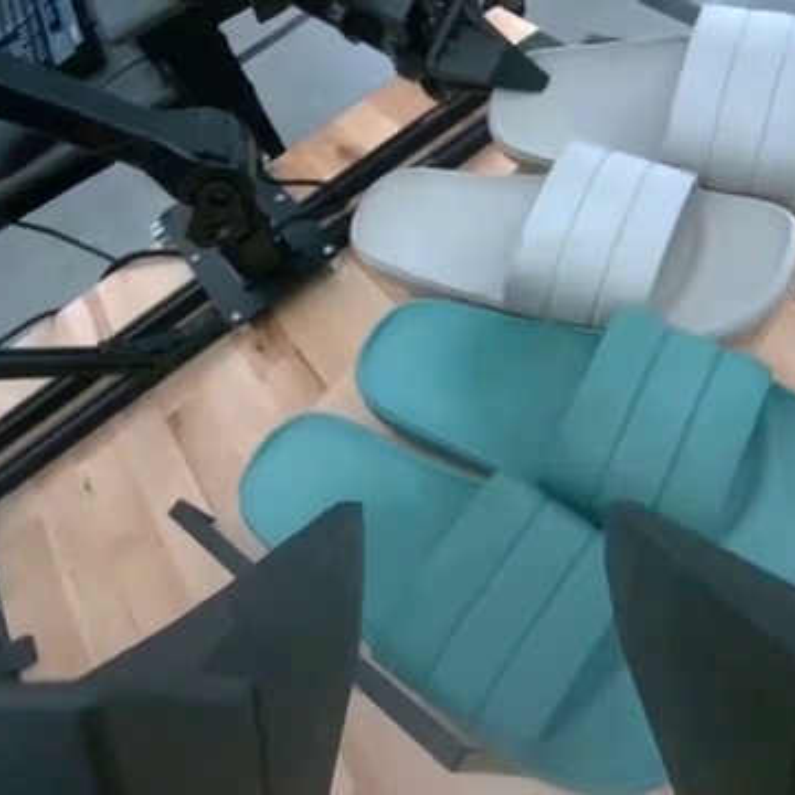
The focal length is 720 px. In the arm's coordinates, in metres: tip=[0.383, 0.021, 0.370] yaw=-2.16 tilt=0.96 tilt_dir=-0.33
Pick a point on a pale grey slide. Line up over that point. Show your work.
Pale grey slide: at (573, 244)
Spot straight below the gripper: (672, 759)
Error right in the image ≈ 0.003 m
Error up in the image ≈ 0.206 m
Image right, in the arm's axes = (cos(yaw), sin(yaw)) = (cos(-2.16), sin(-2.16)) = (-0.556, -0.831)
Image up, in the arm's axes = (-sin(yaw), cos(yaw)) = (0.831, -0.556)
Move = error right × image right + error up × image up = 0.003 × (-0.556, -0.831) + 0.206 × (0.831, -0.556) = (0.170, -0.117) m
New position = tip + move = (0.383, 0.021) + (0.170, -0.117) = (0.553, -0.096) m
Distance to move = √(0.170² + (-0.117)²) = 0.206 m
Already lined up (within 0.02 m)? 0.206 ≥ 0.02, so no
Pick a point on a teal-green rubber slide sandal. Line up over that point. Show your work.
Teal-green rubber slide sandal: at (489, 617)
Spot straight below the gripper: (672, 759)
Error right in the image ≈ -0.049 m
Error up in the image ≈ 0.034 m
Image right, in the arm's axes = (cos(yaw), sin(yaw)) = (cos(-2.16), sin(-2.16)) = (-0.556, -0.831)
Image up, in the arm's axes = (-sin(yaw), cos(yaw)) = (0.831, -0.556)
Move = error right × image right + error up × image up = -0.049 × (-0.556, -0.831) + 0.034 × (0.831, -0.556) = (0.055, 0.022) m
New position = tip + move = (0.383, 0.021) + (0.055, 0.022) = (0.438, 0.043) m
Distance to move = √(0.055² + 0.022²) = 0.059 m
Already lined up (within 0.02 m)? 0.059 ≥ 0.02, so no
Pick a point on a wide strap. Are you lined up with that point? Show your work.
Wide strap: at (765, 54)
Spot straight below the gripper: (672, 759)
Error right in the image ≈ 0.110 m
Error up in the image ≈ 0.287 m
Image right, in the arm's axes = (cos(yaw), sin(yaw)) = (cos(-2.16), sin(-2.16)) = (-0.556, -0.831)
Image up, in the arm's axes = (-sin(yaw), cos(yaw)) = (0.831, -0.556)
Move = error right × image right + error up × image up = 0.110 × (-0.556, -0.831) + 0.287 × (0.831, -0.556) = (0.177, -0.251) m
New position = tip + move = (0.383, 0.021) + (0.177, -0.251) = (0.560, -0.230) m
Distance to move = √(0.177² + (-0.251)²) = 0.307 m
Lined up (within 0.02 m)? 0.307 ≥ 0.02, so no
